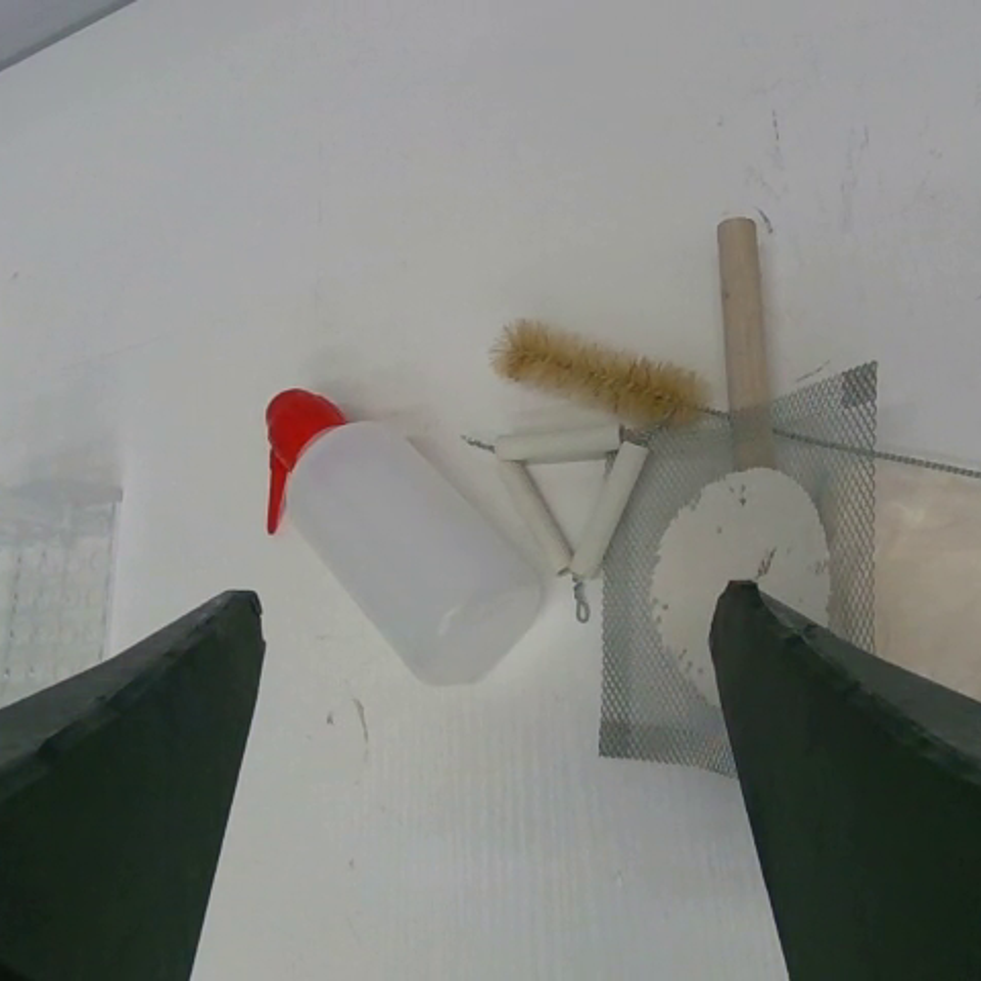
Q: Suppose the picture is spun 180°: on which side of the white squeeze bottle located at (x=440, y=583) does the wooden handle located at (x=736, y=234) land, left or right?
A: left
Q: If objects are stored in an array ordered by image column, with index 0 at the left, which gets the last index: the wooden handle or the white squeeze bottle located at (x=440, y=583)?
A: the wooden handle
